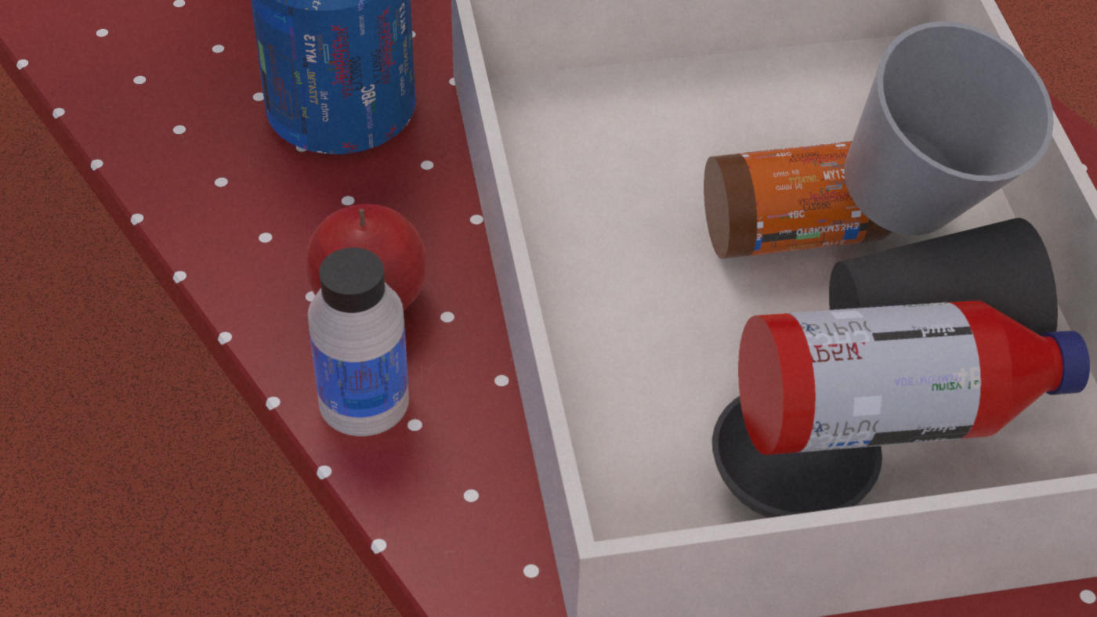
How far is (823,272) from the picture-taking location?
38.01 inches

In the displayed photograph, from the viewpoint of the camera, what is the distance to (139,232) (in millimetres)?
983

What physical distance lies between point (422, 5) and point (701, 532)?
18.66 inches

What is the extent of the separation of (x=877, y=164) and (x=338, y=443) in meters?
0.300

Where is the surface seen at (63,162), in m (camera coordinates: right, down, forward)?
(-0.537, -0.162, 1.976)

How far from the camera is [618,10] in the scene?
3.432 ft

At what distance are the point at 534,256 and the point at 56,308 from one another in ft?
3.269

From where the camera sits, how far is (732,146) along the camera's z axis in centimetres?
103.0

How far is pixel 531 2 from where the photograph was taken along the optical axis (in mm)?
1030

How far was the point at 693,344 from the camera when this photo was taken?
3.051 feet

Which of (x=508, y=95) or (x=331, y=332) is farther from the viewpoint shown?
(x=508, y=95)

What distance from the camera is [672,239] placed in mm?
980

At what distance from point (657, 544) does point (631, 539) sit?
0.011m

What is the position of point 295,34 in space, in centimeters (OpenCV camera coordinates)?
(-13.5, -14.7, 95.4)

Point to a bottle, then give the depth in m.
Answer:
(783, 201), 0.934 m

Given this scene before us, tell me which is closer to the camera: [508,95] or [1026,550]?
[1026,550]

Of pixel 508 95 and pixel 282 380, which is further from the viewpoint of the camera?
pixel 508 95

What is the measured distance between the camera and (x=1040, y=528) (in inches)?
31.52
